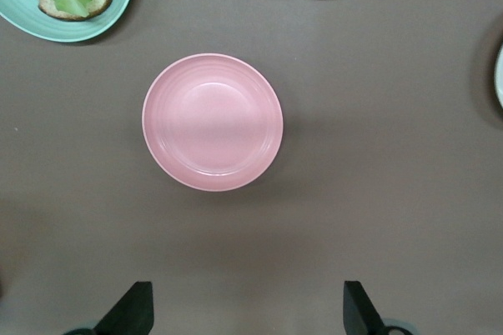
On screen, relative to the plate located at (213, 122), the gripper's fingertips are lower.
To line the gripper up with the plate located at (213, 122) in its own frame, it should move 7 centimetres to the left and 10 centimetres up.
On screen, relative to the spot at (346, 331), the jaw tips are higher.
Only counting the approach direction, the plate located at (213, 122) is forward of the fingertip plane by 33 centimetres.
